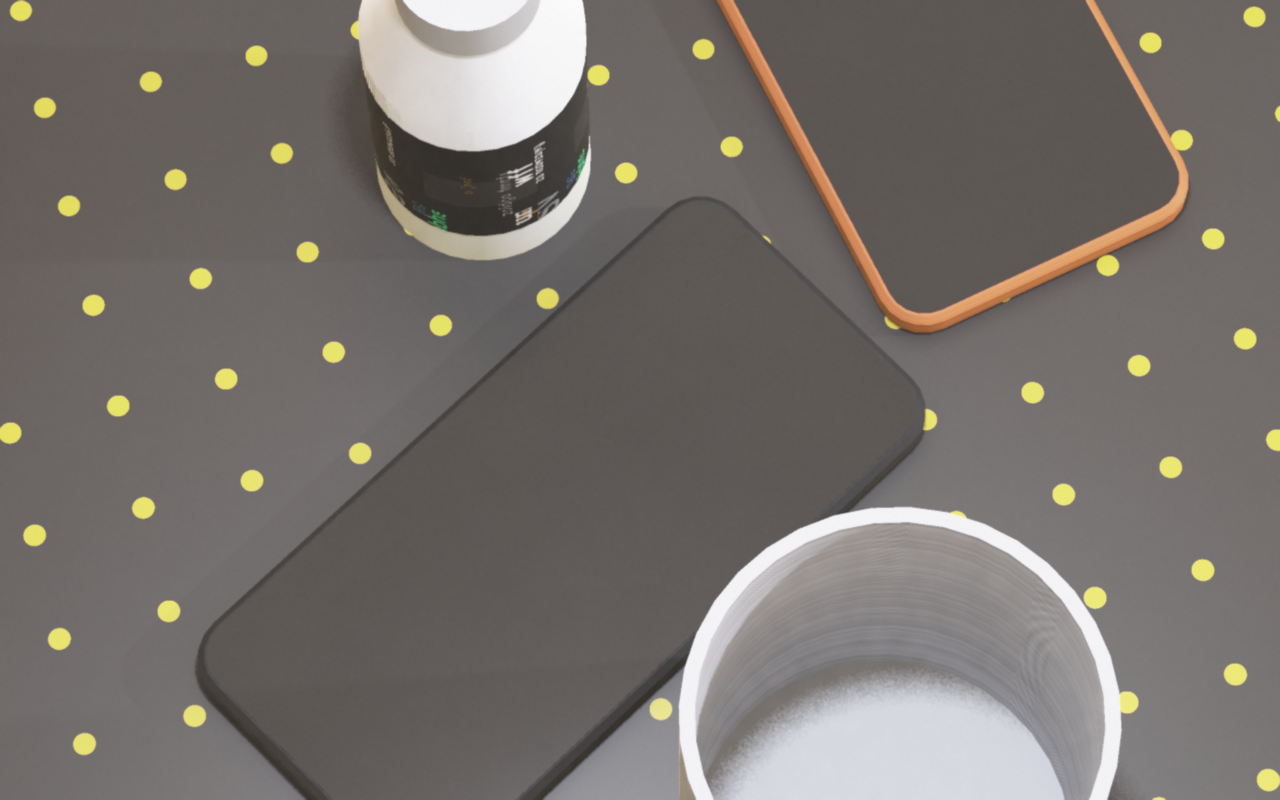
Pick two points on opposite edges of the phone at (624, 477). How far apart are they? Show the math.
Actual size ≈ 15.4 cm
Edges: (299, 783), (821, 293)
Apparent size = √((821 − 299)² + (783 − 293)²) = 716 px
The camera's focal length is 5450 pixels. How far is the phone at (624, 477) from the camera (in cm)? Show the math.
Distance = focal length × actual size ÷ apparent size = 5450 × 15.4 ÷ 716 = 117.2 cm
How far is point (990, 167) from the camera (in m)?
1.180
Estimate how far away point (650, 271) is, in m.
1.172
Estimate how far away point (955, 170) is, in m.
1.179
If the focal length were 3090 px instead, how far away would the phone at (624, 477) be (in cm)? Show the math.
Distance = focal length × actual size ÷ apparent size = 3090 × 15.4 ÷ 716 = 66.5 cm
